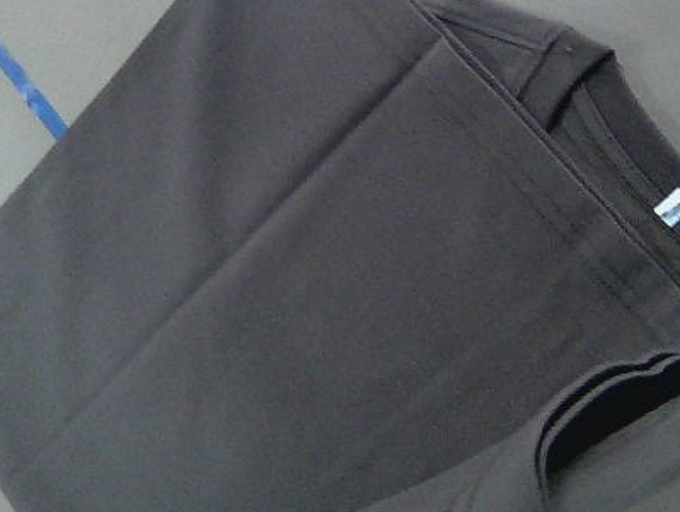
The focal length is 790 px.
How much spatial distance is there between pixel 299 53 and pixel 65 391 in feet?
0.652

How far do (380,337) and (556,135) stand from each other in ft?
0.363

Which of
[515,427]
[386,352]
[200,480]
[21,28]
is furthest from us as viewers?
[21,28]

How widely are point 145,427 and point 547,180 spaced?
0.217 m

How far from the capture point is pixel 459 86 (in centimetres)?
31.8

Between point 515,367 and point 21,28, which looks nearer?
point 515,367

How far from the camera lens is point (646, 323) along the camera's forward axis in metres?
0.291

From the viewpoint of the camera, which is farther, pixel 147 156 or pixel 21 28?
pixel 21 28

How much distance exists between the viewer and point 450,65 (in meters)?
0.318

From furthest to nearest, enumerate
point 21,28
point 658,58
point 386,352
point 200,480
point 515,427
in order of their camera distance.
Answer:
point 21,28, point 200,480, point 386,352, point 515,427, point 658,58

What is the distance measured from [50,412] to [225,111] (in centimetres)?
17.2

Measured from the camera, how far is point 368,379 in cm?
33.9

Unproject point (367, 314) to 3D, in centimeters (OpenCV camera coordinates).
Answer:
(1.2, 2.5, 33.8)

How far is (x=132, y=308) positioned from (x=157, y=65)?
11.4 centimetres

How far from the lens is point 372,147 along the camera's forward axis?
12.99 inches

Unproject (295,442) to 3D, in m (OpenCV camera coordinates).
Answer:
(-0.019, 0.081, 0.353)

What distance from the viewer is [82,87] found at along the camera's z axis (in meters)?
0.395

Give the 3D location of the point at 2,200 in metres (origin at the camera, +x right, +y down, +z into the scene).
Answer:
(-0.174, -0.029, 0.418)

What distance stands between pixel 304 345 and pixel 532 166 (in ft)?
0.412

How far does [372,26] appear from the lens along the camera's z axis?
1.075 feet

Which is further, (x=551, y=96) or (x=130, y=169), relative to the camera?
(x=130, y=169)

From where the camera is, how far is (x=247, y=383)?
0.361 meters

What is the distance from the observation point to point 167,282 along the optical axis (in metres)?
0.371
